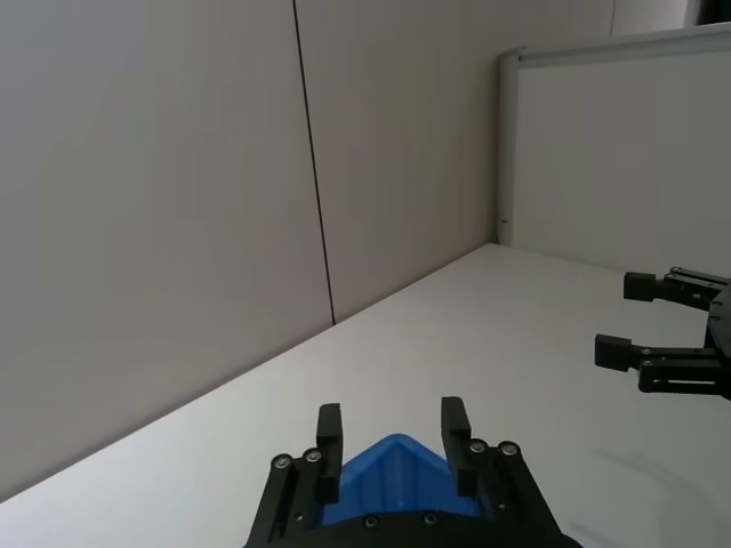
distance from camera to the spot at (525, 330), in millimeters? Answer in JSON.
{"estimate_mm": 617}
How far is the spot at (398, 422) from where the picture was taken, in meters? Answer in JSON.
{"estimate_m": 0.466}
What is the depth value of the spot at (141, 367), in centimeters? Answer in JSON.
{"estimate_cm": 47.4}
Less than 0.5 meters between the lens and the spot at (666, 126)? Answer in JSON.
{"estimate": false}
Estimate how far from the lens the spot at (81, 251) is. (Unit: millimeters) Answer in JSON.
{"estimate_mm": 411}
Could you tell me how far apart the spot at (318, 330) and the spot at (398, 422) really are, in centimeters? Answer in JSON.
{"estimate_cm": 22.6}
